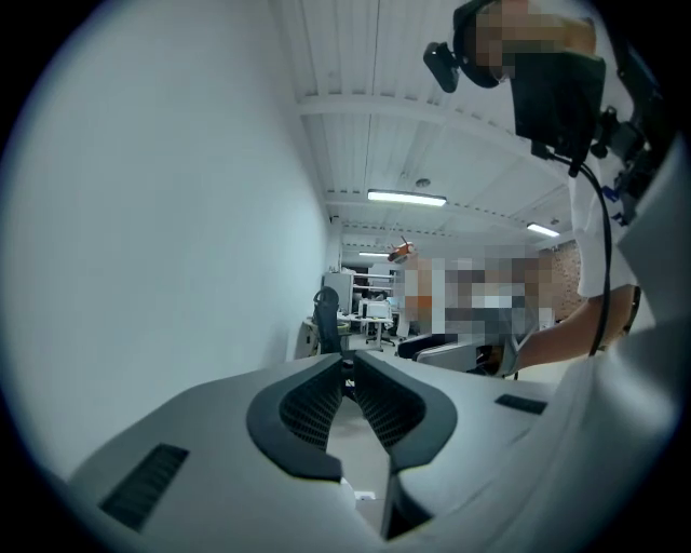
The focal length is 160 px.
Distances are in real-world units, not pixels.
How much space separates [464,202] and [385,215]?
63.28 inches

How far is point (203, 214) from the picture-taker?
521 millimetres

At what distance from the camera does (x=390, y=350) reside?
9.544 ft

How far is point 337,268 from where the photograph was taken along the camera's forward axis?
343.2cm

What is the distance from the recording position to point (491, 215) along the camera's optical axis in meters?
2.62

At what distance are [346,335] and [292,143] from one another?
195.1 centimetres

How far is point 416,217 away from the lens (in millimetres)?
3345

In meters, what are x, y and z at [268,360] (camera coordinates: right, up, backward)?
(-0.605, -0.670, -1.105)

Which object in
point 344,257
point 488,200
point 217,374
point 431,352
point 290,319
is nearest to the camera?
point 431,352

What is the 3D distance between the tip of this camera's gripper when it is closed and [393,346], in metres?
3.50

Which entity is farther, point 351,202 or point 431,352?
point 351,202

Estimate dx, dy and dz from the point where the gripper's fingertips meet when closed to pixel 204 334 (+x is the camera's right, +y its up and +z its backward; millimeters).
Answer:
(-621, -209, -439)

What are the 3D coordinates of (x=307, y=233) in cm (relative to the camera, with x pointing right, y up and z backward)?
(-49.4, 49.7, -197.7)

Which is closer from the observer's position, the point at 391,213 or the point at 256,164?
the point at 256,164

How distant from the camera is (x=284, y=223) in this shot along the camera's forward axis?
1.31 m

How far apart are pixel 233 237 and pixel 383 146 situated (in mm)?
1963

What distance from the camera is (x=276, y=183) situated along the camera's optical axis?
1.09 metres

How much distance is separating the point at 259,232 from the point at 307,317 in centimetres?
147.7

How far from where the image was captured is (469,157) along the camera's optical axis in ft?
5.04

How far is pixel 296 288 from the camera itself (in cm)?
171.3

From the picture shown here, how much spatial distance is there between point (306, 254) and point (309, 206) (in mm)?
609

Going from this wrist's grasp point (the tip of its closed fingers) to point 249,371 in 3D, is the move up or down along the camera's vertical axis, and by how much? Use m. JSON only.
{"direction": "down", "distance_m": 0.566}

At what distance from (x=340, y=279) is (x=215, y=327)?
7.585 ft

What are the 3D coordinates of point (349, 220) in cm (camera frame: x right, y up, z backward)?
(5.8, 126.1, -379.8)

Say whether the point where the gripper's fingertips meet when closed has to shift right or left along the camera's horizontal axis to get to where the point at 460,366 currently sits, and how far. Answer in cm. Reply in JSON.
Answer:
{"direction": "right", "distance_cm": 11.8}

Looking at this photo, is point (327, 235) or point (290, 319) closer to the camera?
point (290, 319)

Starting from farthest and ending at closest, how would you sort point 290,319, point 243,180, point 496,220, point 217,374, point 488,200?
point 496,220 → point 488,200 → point 290,319 → point 243,180 → point 217,374
